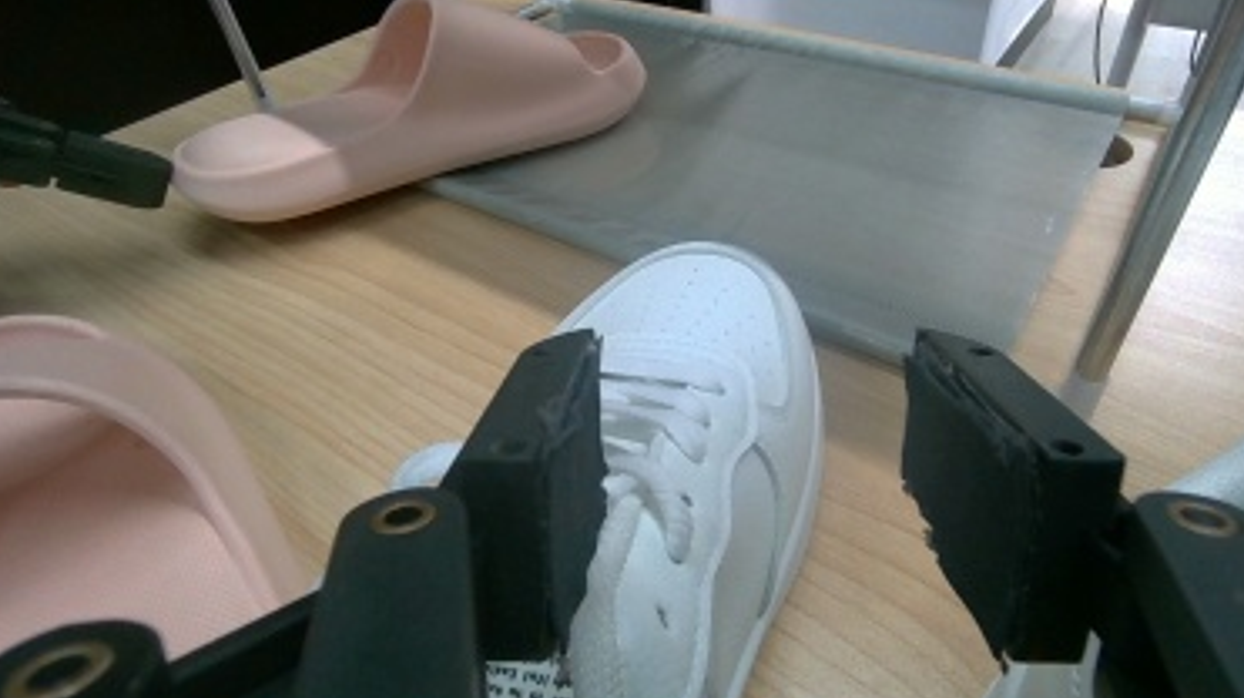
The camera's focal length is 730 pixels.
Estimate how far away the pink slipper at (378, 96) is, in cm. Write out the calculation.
Physical size ≈ 24.3 cm
Opposite edges: (177, 152), (607, 33)
Size in the image = √((607 − 177)² + (152 − 33)²) = 446 px
Distance = focal length × physical size / size in the image = 730 × 24.3 / 446 = 39.8 cm
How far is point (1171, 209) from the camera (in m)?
0.191
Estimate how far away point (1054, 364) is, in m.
0.278
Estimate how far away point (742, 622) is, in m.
0.166
